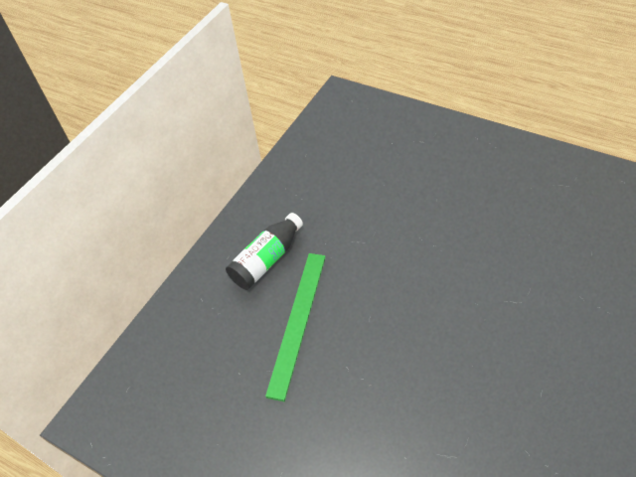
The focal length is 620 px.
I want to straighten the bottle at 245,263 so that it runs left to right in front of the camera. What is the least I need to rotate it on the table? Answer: About 51°.
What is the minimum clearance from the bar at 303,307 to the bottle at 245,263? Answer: About 0.034 m.
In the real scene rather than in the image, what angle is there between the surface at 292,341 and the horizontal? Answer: About 0°.
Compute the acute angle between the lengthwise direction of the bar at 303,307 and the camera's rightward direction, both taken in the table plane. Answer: About 76°.
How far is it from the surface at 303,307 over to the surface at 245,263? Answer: About 0.118 m.
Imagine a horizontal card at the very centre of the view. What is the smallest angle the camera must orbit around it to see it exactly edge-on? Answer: About 52°.
